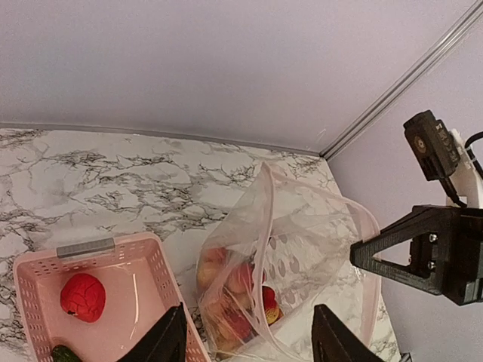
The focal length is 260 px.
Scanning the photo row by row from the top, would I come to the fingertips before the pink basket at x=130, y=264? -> no
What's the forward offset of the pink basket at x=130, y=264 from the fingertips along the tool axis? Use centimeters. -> 22
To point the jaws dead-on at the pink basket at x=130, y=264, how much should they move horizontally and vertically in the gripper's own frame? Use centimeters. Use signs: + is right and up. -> -19, -18
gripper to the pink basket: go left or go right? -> left
